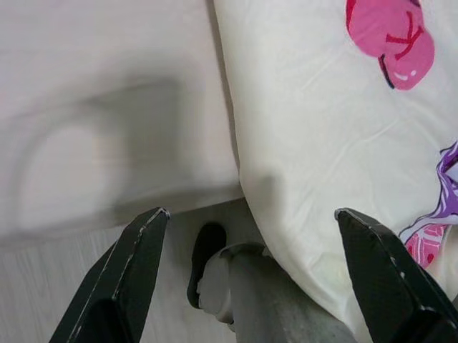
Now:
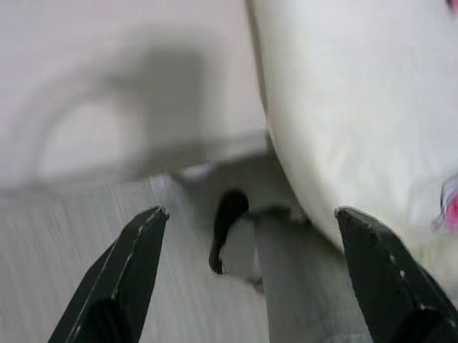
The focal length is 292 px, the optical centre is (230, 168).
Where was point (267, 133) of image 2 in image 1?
[239, 183]
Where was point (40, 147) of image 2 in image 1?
[18, 198]
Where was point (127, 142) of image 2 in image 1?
[105, 193]
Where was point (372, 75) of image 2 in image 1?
[330, 138]
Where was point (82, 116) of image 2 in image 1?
[62, 168]
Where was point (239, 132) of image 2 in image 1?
[212, 183]
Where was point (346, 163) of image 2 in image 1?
[309, 216]
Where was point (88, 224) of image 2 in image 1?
[62, 259]
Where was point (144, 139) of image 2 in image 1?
[122, 190]
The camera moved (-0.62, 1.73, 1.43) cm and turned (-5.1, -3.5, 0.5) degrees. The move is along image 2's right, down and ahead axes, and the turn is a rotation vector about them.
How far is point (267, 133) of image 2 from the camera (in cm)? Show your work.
In image 1: (239, 183)
Lens distortion: small
Corrected for the turn = (239, 183) rotated by (5.1, 3.5, -0.5) degrees = (257, 157)
Shift in y = 157 - 133 = 24 px
Pixels from centre = 157 - 168 = -11 px
Depth = (focal length · move down - pixels from centre · move ahead) / shift = (292 · 1.73 - (-11) · 1.43) / 24 = (505.16 - (-15.73)) / 24 = 520.89 / 24 = 21.7 cm
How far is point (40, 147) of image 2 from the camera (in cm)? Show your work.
In image 1: (18, 198)
Lens distortion: small
Corrected for the turn = (18, 198) rotated by (5.1, 3.5, -0.5) degrees = (45, 173)
Shift in y = 173 - 147 = 26 px
Pixels from centre = 173 - 168 = 5 px
Depth = (focal length · move down - pixels from centre · move ahead) / shift = (292 · 1.73 - 5 · 1.43) / 26 = (505.16 - 7.15) / 26 = 498.01 / 26 = 19.2 cm
